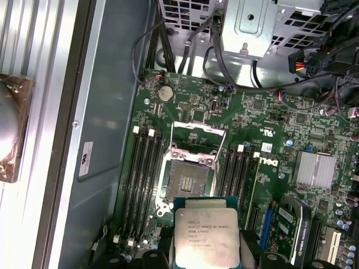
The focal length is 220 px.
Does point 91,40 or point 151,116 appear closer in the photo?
point 91,40

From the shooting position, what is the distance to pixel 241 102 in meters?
0.294

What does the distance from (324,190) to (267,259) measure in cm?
23.9

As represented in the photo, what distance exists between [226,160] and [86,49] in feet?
0.686

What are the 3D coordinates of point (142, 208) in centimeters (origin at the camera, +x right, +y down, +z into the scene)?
(-5.0, 9.7, 30.3)

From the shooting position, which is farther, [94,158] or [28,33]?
[28,33]

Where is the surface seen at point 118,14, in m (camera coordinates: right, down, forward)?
(-0.052, -0.106, 0.189)

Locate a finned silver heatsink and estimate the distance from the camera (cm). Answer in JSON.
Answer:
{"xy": [317, 169], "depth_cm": 27.8}

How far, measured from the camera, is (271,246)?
0.889 feet

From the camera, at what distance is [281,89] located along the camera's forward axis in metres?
0.281

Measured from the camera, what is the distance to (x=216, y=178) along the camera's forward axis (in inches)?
11.61

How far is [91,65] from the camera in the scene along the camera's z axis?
0.153 meters

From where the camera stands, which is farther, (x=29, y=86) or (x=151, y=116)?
(x=29, y=86)

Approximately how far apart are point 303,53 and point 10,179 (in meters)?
0.431

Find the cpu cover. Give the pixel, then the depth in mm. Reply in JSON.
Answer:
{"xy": [196, 127], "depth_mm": 297}

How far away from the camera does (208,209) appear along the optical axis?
0.147 m

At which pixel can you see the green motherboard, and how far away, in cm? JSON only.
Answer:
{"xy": [263, 112], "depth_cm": 29.2}

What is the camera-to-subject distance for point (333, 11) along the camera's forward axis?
202mm

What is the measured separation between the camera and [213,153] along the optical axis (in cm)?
29.6

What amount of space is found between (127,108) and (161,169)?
92mm
